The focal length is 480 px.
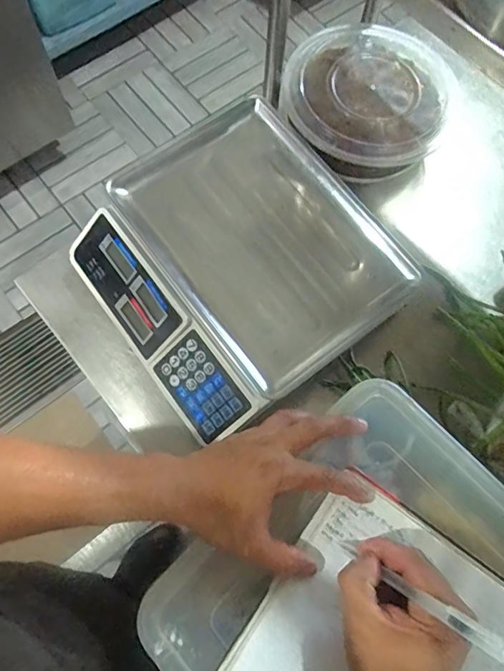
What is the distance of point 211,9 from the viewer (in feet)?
5.606

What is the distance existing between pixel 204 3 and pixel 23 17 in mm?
808

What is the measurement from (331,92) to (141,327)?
1.356 ft

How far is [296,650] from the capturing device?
380 millimetres

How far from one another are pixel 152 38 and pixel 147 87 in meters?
0.172

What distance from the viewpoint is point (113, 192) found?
0.575m

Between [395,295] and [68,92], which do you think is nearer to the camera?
[395,295]

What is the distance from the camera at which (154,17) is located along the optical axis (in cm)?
168.2

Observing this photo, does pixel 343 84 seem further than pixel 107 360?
Yes

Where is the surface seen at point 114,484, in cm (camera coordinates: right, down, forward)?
(-10.3, 11.3, 36.3)

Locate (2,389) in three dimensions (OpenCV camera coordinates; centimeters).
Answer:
(-69.5, 15.1, 134.1)

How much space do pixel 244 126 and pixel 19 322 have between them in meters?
1.048

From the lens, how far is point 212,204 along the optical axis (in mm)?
601

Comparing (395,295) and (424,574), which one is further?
(395,295)

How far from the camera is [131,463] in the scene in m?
0.381

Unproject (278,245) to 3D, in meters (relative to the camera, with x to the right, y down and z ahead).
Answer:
(0.033, -0.112, 0.593)

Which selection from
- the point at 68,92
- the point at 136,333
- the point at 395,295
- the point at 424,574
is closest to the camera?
the point at 424,574

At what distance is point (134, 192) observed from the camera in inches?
23.03

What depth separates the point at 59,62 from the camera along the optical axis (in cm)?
155.2

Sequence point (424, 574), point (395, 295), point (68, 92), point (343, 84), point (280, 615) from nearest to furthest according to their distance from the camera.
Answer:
point (424, 574), point (280, 615), point (395, 295), point (343, 84), point (68, 92)

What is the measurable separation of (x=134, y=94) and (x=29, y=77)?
48.6 cm

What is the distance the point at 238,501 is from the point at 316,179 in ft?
1.353

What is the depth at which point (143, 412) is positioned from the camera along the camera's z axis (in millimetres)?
619
